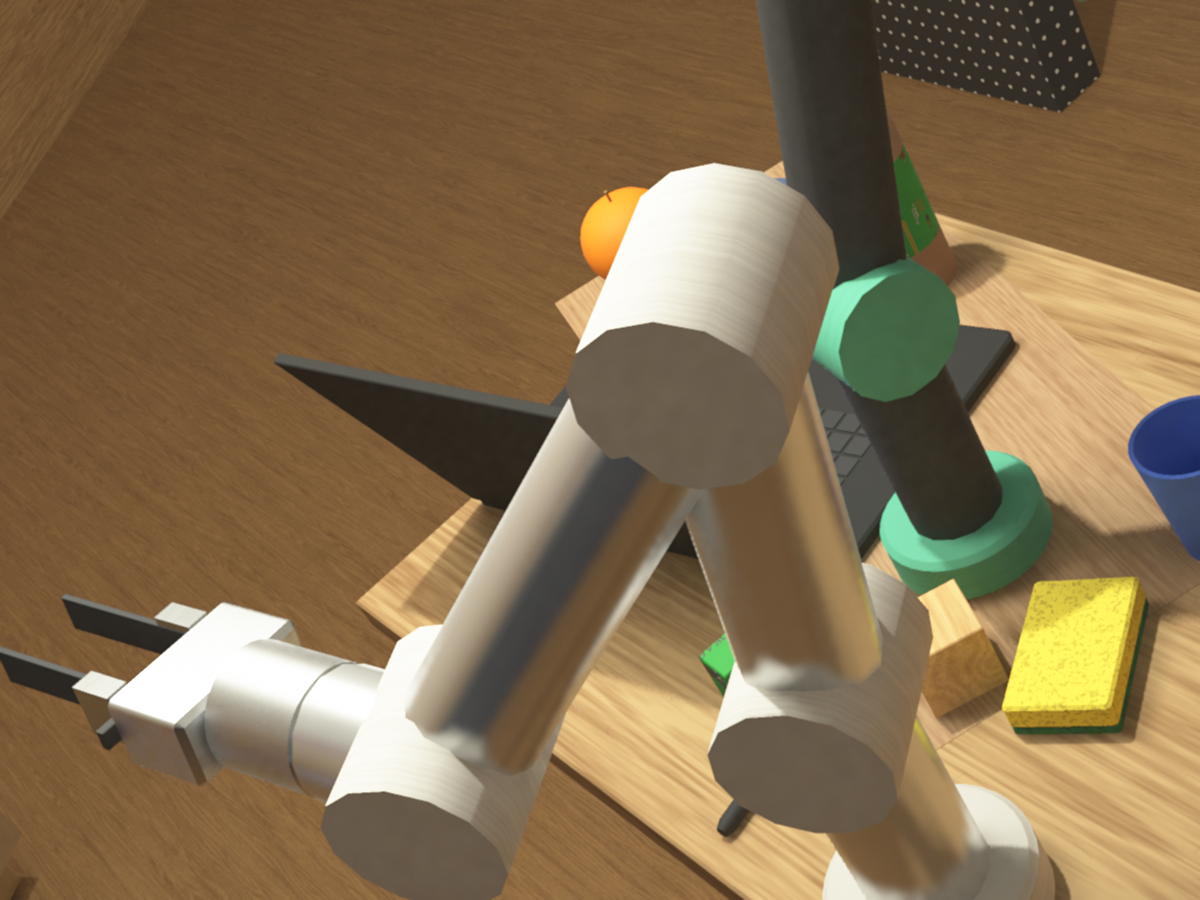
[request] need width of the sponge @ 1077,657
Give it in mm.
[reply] ~66 millimeters.
